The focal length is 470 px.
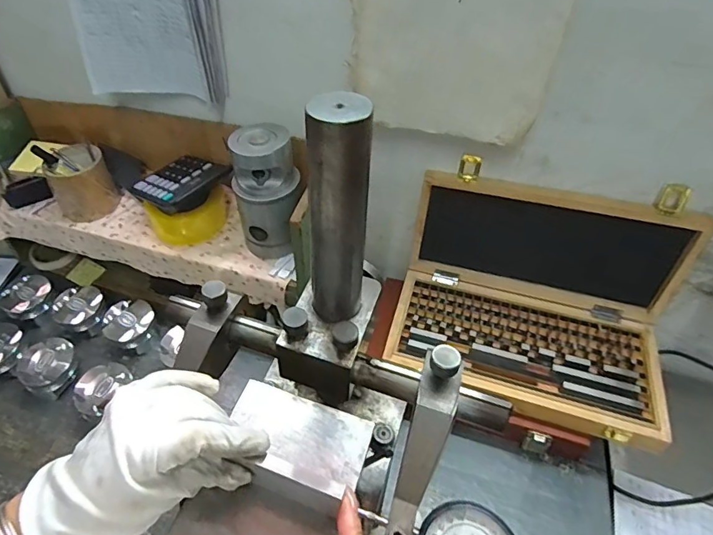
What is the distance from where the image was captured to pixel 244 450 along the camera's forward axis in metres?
0.285

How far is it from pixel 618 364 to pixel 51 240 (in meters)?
0.872

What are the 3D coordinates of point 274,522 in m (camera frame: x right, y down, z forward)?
(-0.053, 0.159, 0.301)

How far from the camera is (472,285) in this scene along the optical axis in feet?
2.480

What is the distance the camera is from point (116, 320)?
727 mm

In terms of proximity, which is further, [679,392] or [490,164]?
[679,392]

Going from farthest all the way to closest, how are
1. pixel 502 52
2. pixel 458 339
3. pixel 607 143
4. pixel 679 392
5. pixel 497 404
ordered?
pixel 679 392, pixel 458 339, pixel 607 143, pixel 502 52, pixel 497 404

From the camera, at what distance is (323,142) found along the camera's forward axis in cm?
26.4

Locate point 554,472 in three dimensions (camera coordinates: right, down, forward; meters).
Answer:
(0.252, 0.264, 0.666)

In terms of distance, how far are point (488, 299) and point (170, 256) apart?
483mm

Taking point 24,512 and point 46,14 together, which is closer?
point 24,512

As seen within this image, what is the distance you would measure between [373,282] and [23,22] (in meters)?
0.700

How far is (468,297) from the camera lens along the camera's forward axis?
74.4 centimetres

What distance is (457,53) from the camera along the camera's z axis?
1.722 ft

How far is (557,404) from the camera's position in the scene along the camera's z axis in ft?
2.103

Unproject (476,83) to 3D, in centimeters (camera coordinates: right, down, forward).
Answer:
(13.2, -20.8, 53.7)

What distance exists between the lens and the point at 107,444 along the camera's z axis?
0.881 feet

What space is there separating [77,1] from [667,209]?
2.595 ft

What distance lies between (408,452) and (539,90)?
16.09 inches

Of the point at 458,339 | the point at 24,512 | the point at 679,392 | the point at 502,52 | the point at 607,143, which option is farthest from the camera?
the point at 679,392

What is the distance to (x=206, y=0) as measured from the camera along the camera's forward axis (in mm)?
546

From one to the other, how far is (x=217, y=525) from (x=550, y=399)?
1.575 ft

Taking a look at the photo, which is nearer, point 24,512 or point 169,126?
point 24,512
